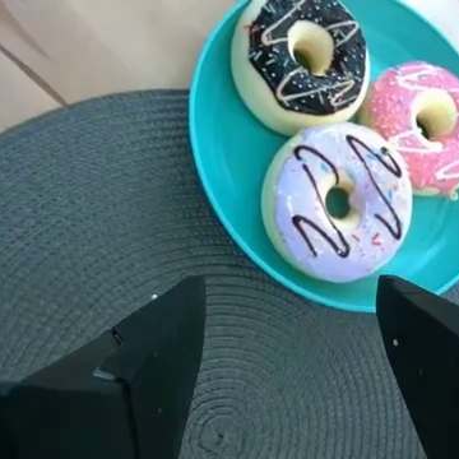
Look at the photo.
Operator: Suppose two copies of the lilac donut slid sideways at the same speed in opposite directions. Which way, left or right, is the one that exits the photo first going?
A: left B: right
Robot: B
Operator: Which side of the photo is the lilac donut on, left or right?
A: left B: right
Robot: B
